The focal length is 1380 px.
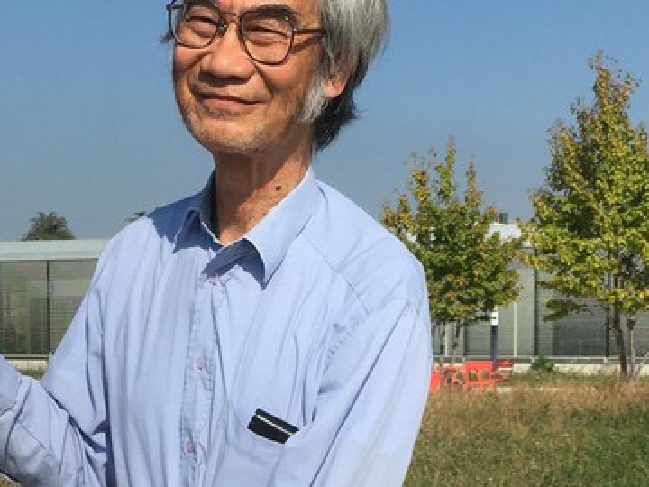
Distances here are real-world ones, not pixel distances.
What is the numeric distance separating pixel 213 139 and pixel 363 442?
49 cm

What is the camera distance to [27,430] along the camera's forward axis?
215cm

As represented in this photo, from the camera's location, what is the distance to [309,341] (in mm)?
1862

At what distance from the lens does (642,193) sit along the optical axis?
93.1 ft

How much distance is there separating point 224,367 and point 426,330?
28 cm

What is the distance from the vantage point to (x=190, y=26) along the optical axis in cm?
198

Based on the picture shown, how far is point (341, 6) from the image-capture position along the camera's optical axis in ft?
6.52

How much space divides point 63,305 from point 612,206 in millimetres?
19038

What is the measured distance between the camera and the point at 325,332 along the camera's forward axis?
187 cm

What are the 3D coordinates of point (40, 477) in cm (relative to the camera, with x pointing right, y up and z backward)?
(-46, -38, -219)

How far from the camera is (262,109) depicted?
196 centimetres

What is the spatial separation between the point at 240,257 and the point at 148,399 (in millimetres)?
244

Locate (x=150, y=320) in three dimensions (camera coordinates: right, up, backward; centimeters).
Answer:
(-26, -11, -204)

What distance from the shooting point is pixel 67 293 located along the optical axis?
4188 centimetres

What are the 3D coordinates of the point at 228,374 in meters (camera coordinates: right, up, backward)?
(-0.13, -0.18, -1.90)

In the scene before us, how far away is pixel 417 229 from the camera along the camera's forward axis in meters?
33.1

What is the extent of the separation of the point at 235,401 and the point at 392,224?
3107cm
